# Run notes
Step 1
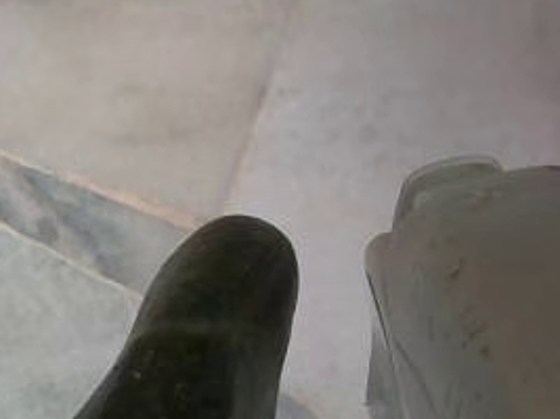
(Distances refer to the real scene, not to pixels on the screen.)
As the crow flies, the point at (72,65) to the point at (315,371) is 0.252 m.
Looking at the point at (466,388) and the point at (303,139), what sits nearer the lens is the point at (466,388).
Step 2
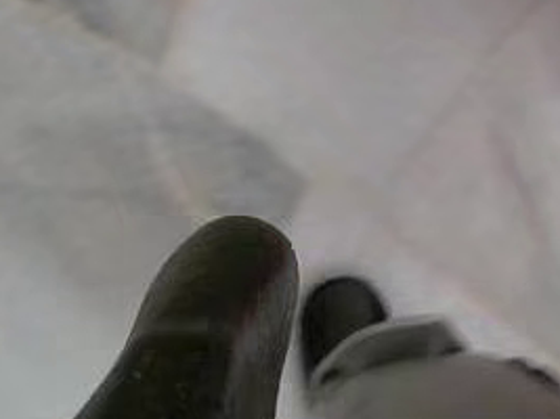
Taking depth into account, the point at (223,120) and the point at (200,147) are 0.026 m apart.
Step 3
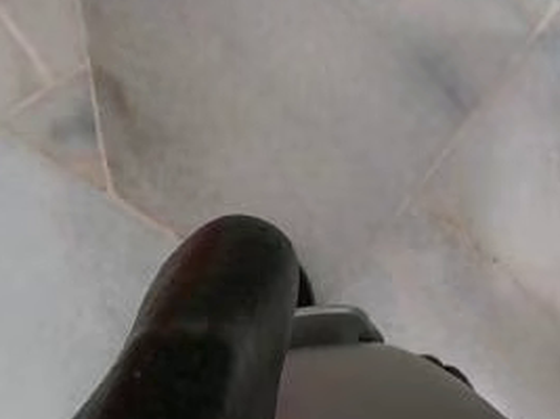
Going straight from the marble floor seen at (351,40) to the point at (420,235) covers 0.152 m.
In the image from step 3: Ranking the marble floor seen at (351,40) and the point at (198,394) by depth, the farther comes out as the marble floor seen at (351,40).
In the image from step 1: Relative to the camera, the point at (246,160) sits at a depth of 0.555 m.
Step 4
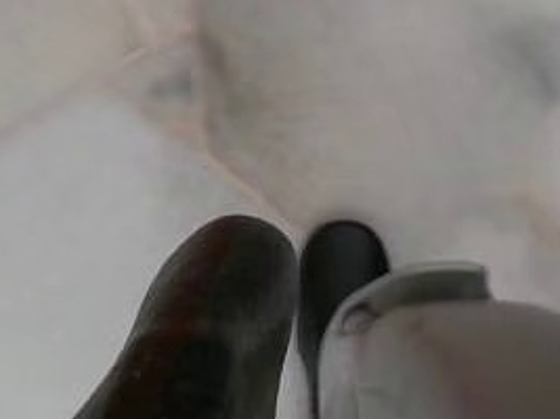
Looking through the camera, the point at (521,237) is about 0.630 m away.
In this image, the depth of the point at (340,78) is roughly 0.630 m.
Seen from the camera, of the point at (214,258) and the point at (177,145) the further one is the point at (177,145).
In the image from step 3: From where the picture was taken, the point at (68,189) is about 0.627 m away.
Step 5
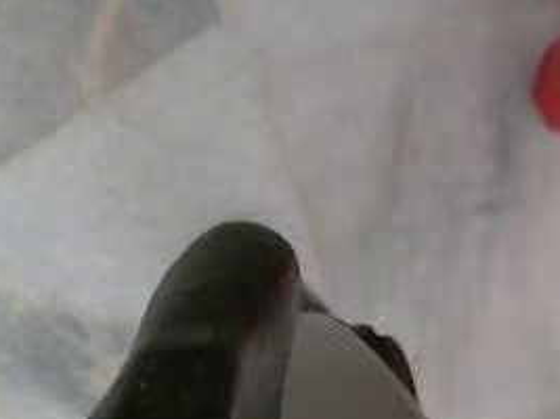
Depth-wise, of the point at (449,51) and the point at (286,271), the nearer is the point at (286,271).
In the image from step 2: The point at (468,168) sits 0.624 m from the camera.
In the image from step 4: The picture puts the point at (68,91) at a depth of 0.632 m.
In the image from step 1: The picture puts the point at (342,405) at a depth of 0.528 m.
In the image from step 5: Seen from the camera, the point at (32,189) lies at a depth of 0.642 m.
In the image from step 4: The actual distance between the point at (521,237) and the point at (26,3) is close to 0.391 m.
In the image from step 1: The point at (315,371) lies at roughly 0.533 m from the camera.
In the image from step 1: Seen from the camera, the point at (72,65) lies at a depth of 0.580 m.
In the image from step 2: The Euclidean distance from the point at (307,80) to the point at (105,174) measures 0.159 m.
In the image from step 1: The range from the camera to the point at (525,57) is 0.534 m.
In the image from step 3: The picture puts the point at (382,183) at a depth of 0.632 m.
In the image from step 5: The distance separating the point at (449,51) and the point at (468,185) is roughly 0.102 m.
